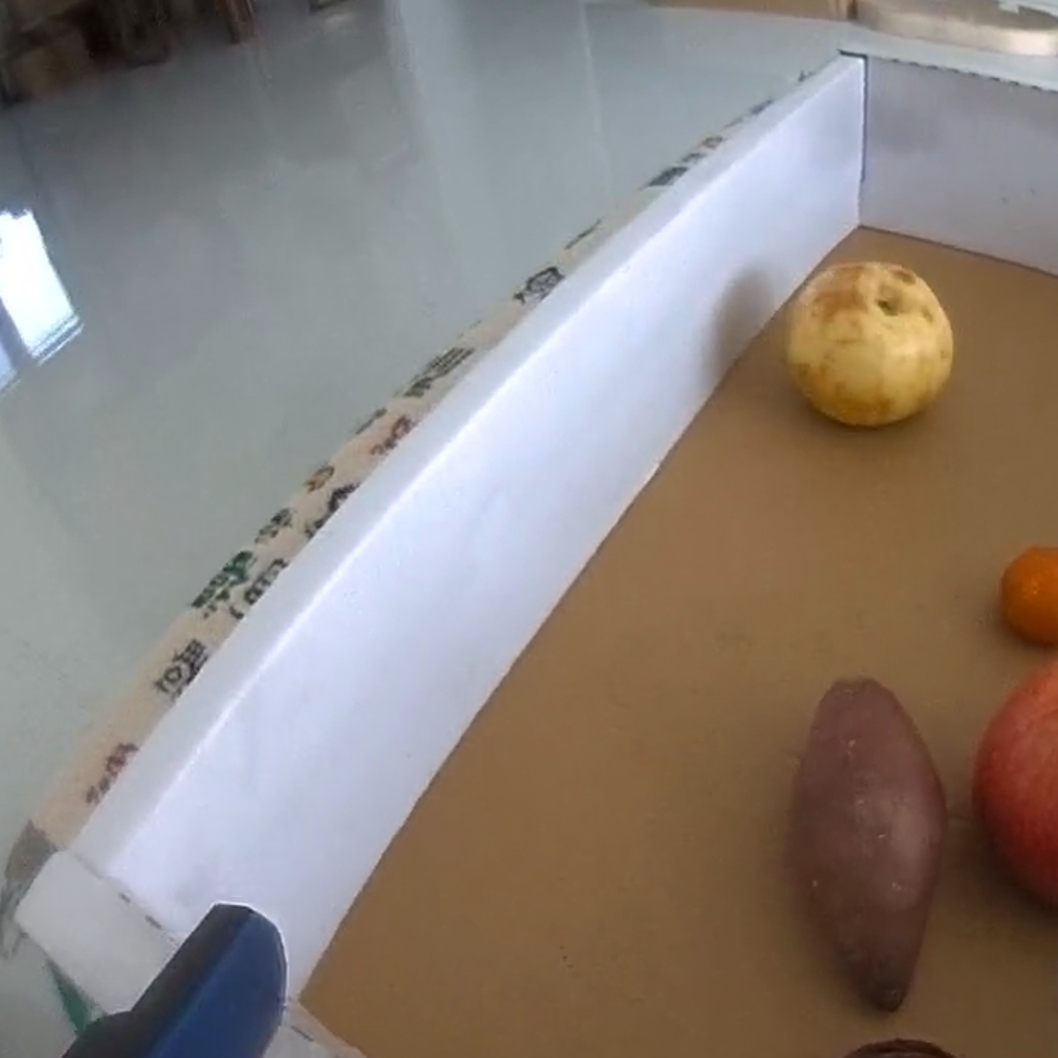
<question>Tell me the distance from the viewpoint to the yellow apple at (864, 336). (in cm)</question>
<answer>32.6 cm.</answer>
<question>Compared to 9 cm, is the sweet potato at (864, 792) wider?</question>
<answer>no</answer>
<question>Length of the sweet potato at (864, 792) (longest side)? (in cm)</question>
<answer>It comes to about 7.2 cm.</answer>
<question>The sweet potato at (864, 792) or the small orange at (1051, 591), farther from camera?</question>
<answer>The more distant is the small orange.</answer>
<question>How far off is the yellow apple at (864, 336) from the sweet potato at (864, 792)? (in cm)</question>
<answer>Approximately 18.1 cm.</answer>
